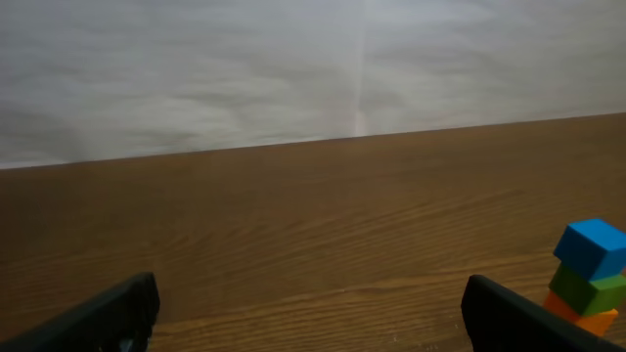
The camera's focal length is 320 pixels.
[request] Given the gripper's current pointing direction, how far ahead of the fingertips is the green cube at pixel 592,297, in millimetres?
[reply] 90 millimetres
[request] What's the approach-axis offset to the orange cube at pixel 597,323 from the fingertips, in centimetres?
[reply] 9.3 centimetres
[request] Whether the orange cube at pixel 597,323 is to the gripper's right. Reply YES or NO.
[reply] YES
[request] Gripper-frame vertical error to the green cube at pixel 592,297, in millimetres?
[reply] Down: 88 millimetres
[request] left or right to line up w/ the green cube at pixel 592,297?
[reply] Right
